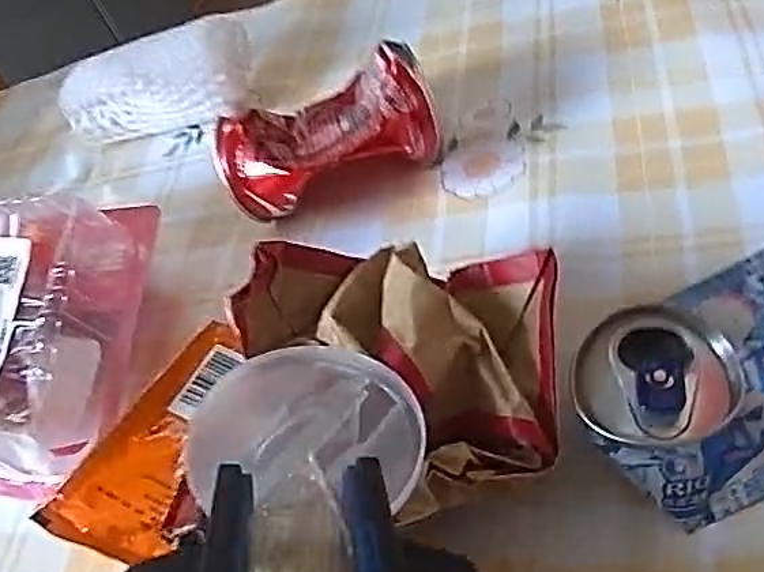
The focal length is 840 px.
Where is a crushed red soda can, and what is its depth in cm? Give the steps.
Position in the image: (379, 115)
Edges: (224, 180), (429, 93)
Size in the image = sqrt((429 - 224)**2 + (180 - 93)**2) = 223 px
Actual size ~ 9.6 cm
Distance from the camera = focal length * actual size / size in the image = 840 * 9.6 / 223 = 36.2 cm
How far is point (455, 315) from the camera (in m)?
0.248
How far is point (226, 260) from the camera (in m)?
0.395
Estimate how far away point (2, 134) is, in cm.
61.6
